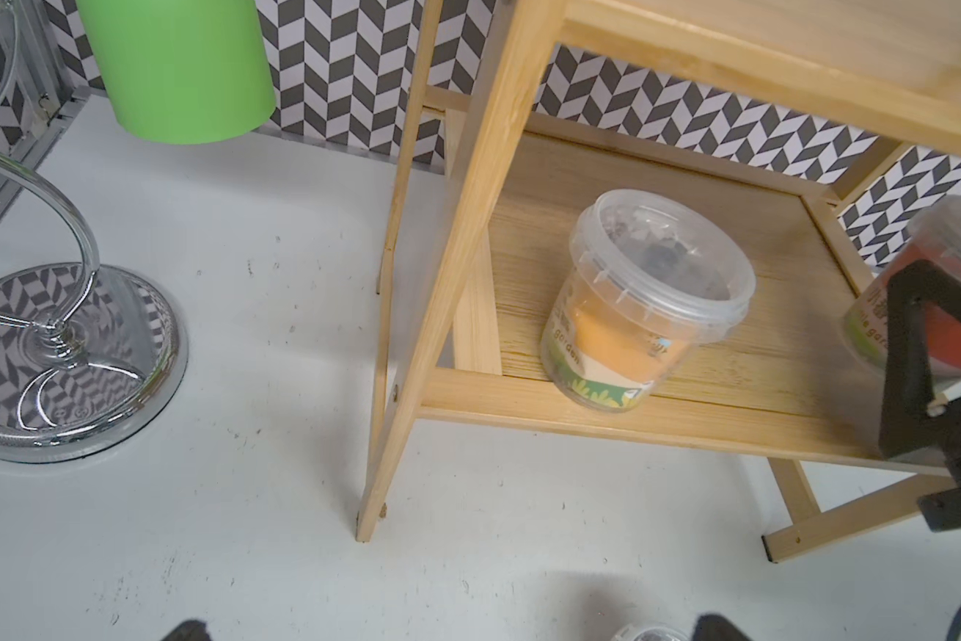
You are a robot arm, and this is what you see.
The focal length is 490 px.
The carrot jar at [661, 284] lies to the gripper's right.
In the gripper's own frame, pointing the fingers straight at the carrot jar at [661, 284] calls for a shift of 8.0 cm right and 3.0 cm up.
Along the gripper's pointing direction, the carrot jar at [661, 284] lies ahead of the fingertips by 9.6 cm.
